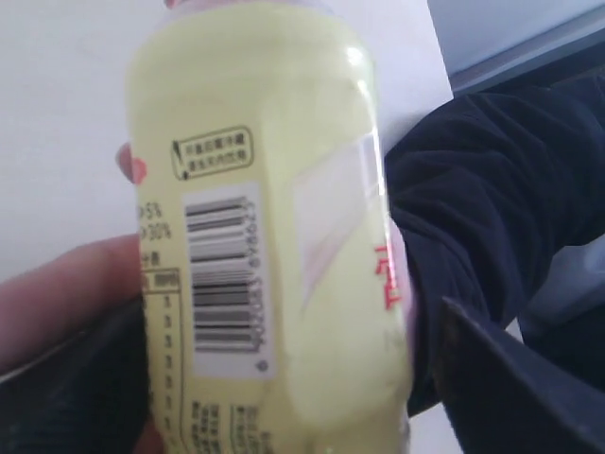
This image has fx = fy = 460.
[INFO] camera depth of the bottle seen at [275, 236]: 3 in
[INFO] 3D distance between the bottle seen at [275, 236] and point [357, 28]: 14 in
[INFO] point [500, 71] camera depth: 38 in
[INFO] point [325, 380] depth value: 3 in
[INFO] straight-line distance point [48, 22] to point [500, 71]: 37 in
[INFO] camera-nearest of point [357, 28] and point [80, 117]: Point [80, 117]
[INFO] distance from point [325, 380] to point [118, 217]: 6 in
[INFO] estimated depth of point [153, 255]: 4 in
